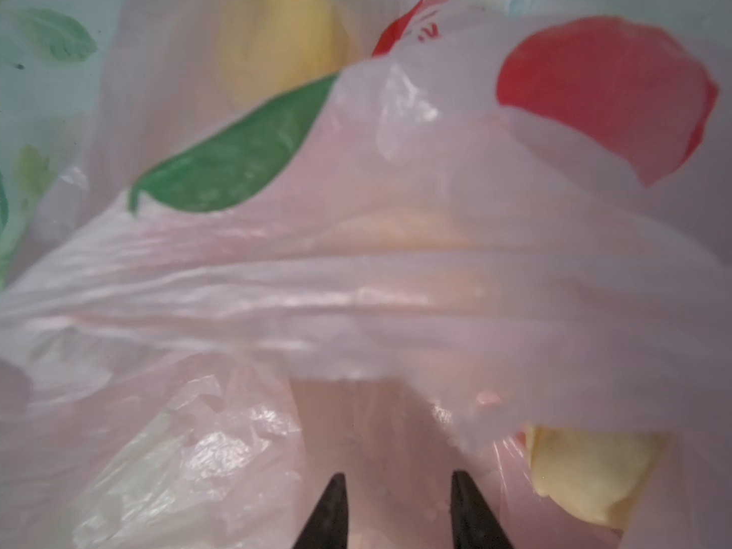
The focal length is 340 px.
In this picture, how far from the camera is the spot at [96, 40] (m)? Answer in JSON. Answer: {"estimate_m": 0.224}
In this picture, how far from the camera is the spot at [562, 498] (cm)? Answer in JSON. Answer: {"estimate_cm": 13.0}
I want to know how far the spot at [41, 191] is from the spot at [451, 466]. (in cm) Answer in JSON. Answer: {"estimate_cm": 27.9}
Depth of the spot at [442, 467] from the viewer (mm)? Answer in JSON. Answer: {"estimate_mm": 171}
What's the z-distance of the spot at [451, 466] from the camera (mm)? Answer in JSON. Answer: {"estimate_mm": 171}
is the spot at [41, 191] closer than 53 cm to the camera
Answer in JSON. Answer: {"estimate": true}
